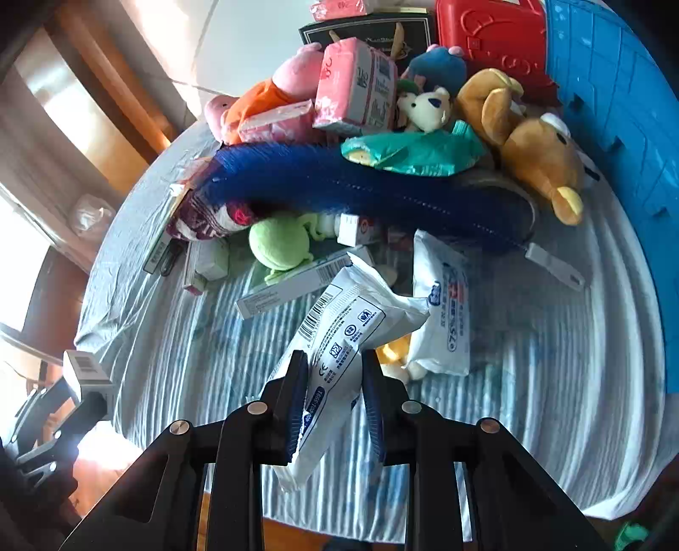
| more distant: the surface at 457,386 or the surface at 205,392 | the surface at 205,392 |
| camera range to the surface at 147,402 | 270 mm |
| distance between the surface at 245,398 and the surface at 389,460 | 220 mm |
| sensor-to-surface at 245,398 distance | 244 mm |
